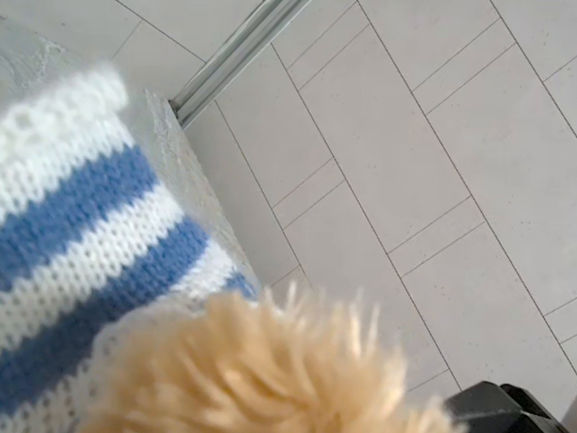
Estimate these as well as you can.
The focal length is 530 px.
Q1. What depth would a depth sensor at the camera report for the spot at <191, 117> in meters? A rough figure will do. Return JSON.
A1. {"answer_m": 0.93}

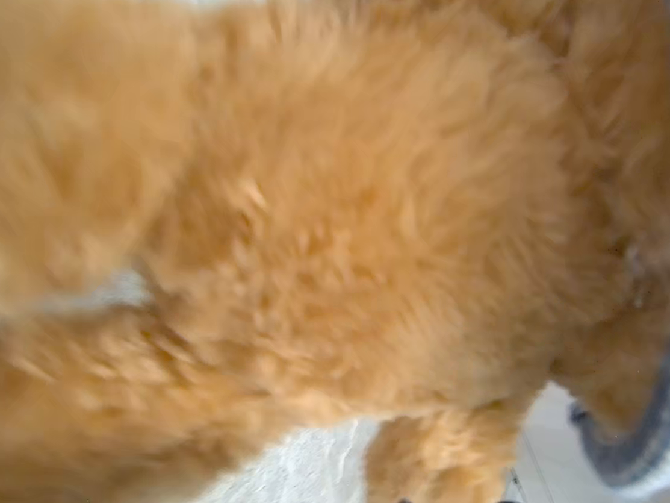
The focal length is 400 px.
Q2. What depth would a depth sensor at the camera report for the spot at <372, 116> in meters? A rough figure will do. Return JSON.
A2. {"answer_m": 0.08}

